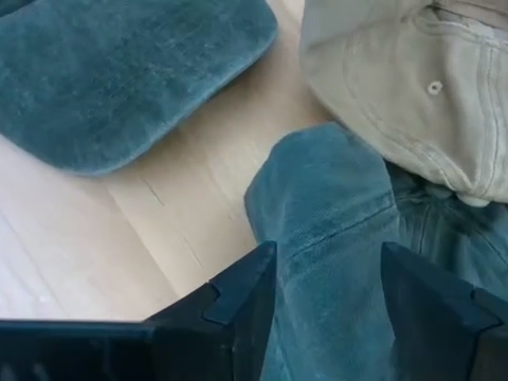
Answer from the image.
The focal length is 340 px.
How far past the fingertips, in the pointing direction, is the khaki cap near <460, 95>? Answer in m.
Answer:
around 0.095 m
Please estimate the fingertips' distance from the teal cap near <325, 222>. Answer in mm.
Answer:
around 20 mm
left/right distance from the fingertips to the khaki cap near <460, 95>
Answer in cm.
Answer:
right by 8.0 cm
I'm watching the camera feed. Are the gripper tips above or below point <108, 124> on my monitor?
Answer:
below
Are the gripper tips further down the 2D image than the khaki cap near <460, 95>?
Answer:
yes
